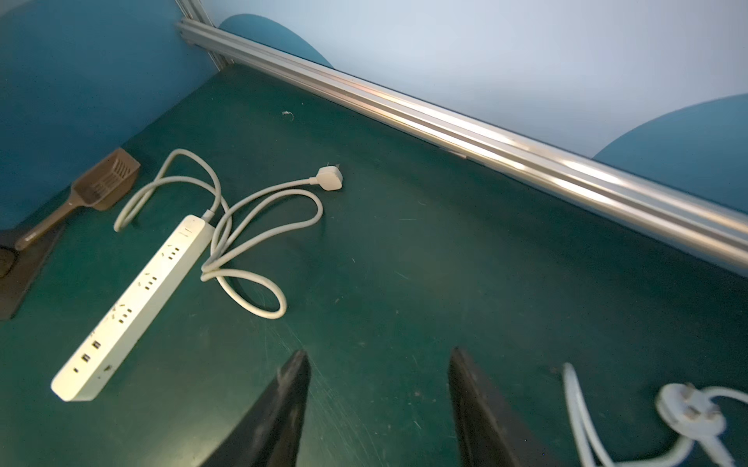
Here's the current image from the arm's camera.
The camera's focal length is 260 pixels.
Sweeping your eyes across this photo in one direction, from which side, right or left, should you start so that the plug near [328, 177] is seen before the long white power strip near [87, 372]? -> right
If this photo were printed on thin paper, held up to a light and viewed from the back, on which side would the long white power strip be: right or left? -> right
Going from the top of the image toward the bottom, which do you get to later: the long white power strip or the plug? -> the long white power strip
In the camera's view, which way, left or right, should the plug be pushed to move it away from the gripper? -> left
